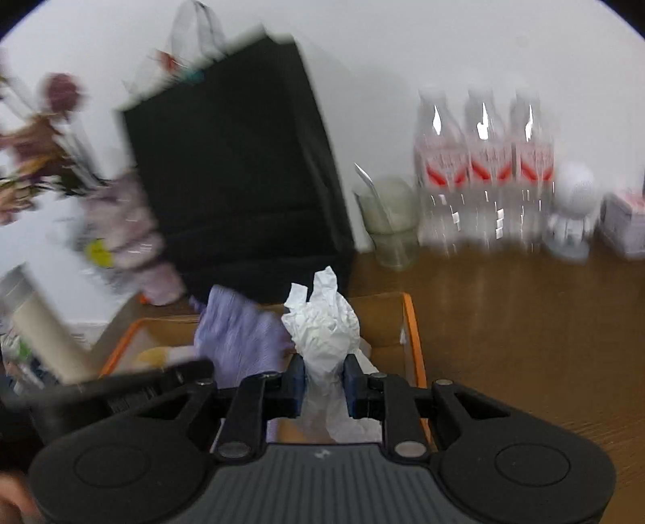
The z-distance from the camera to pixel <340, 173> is 15.3 inches.
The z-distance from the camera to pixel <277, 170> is 11.4 inches.
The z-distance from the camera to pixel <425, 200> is 14.0 inches.
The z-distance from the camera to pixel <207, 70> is 9.3 inches.
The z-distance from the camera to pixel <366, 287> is 15.1 inches.
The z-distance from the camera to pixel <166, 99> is 10.3 inches.
